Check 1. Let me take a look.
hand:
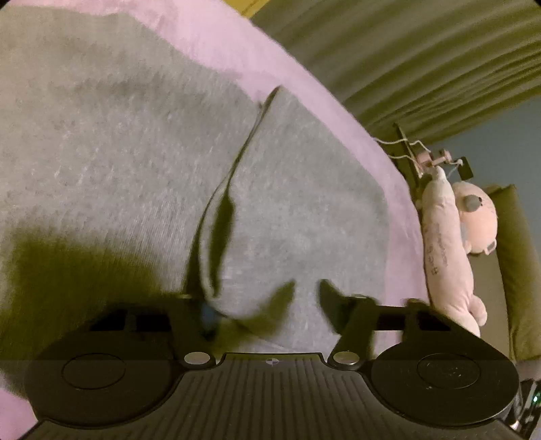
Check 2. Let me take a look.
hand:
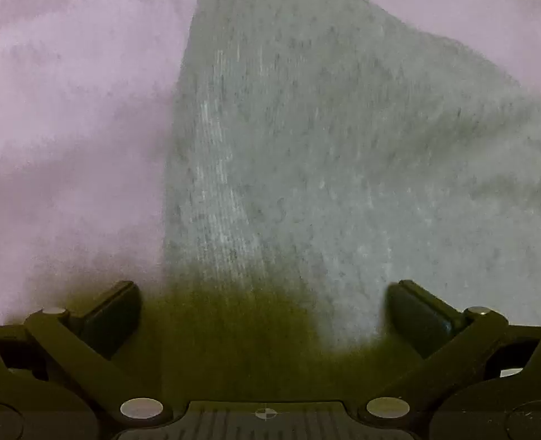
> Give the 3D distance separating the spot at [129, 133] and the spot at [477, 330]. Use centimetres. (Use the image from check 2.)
approximately 15.5 centimeters
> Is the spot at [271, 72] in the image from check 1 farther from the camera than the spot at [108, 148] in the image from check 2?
yes
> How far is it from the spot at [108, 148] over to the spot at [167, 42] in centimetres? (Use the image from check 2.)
approximately 7.8 centimeters
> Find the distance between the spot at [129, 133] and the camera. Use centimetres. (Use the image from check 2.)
approximately 17.5 centimeters
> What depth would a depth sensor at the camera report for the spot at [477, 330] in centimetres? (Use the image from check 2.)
approximately 8.9 centimeters
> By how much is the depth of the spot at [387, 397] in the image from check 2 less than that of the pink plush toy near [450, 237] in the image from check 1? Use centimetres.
55.1 centimeters
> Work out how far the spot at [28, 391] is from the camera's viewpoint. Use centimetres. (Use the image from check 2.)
approximately 6.2 centimeters
